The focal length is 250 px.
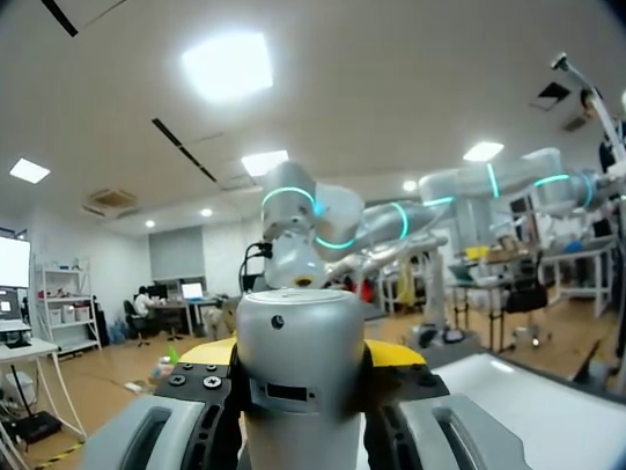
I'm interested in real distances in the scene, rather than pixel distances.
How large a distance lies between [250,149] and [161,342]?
3.873m

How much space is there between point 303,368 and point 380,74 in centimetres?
237.0

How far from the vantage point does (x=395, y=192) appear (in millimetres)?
5095

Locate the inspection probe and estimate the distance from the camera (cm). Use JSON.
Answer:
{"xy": [301, 408], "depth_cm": 7.7}

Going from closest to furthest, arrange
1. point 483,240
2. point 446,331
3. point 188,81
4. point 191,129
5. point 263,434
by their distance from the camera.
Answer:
point 263,434
point 188,81
point 446,331
point 191,129
point 483,240

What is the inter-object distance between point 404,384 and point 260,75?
6.679 feet

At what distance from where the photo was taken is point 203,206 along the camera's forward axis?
13.576 feet

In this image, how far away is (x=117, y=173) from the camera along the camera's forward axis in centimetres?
240.8

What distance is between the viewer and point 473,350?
59.3cm

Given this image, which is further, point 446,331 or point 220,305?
point 220,305

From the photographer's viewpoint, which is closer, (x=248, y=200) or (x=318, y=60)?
(x=318, y=60)

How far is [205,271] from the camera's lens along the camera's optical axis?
4685mm

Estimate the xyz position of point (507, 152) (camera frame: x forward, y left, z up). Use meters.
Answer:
(3.474, -3.811, 1.618)

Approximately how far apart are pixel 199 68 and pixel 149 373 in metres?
3.292

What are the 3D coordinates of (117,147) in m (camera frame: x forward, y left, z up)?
(1.948, 2.157, 0.979)

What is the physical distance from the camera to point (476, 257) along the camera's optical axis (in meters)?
4.077

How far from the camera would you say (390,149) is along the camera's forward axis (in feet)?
10.931

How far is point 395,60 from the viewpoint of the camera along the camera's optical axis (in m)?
1.628
